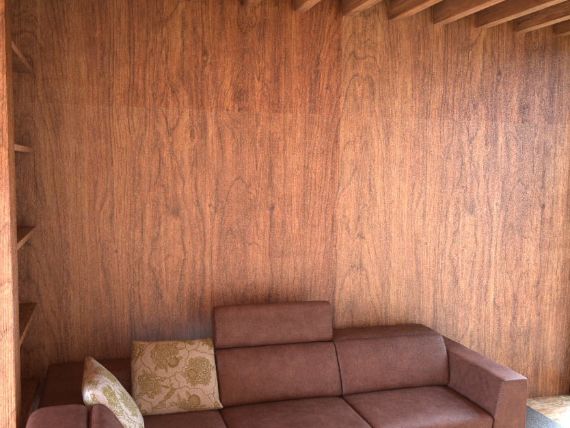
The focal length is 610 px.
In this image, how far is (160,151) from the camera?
310 cm

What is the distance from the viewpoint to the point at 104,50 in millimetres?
2986

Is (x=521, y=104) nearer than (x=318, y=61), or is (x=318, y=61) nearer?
(x=318, y=61)

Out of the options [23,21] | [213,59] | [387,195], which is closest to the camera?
[23,21]

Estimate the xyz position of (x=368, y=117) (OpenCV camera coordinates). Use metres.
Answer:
(0.47, -0.54, 3.42)

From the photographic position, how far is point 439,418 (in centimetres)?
282

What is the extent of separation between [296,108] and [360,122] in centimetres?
39

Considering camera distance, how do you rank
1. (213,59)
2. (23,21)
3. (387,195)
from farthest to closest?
(387,195)
(213,59)
(23,21)

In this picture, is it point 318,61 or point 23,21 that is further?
point 318,61

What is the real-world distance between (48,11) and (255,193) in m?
1.34

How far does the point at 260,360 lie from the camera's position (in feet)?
9.90

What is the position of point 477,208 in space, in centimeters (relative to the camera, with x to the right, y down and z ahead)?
(117, -3, 367)

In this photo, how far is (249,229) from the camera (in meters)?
3.27

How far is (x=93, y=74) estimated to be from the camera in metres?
2.98

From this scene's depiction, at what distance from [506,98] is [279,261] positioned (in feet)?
5.60

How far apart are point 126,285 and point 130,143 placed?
2.38 feet

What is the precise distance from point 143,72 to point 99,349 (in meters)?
1.42

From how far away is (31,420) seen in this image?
216cm

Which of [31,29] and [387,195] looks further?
[387,195]

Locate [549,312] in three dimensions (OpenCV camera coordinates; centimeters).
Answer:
(170, 64, 389)

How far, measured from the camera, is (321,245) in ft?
11.2

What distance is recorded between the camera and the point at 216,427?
268cm

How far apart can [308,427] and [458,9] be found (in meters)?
2.27
